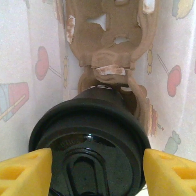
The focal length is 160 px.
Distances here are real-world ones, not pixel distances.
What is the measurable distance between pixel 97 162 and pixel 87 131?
0.02 meters

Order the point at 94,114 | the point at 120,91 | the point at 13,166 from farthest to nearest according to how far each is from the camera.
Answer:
the point at 120,91 → the point at 94,114 → the point at 13,166

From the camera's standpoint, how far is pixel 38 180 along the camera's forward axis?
72 mm

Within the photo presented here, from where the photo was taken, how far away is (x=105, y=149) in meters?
0.09

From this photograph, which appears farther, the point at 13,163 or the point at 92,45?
the point at 92,45

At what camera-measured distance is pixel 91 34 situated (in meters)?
0.18

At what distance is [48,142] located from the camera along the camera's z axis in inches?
3.49

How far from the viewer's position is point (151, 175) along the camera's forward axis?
81mm

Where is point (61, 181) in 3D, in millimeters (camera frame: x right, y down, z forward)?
(-22, 51, 96)

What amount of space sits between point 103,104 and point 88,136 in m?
0.02

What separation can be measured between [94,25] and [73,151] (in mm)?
144

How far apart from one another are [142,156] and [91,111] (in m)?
0.04

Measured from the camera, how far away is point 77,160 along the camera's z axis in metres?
0.09

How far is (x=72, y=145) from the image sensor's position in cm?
8.9

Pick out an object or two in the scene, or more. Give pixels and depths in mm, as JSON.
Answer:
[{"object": "takeout coffee", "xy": [88, 122], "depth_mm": 87}, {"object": "cup carrier", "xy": [108, 32], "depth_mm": 181}]

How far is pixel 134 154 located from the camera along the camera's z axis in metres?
0.09

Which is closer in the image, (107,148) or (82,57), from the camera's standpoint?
(107,148)

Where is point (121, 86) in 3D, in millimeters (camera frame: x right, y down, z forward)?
(23, -12, 158)
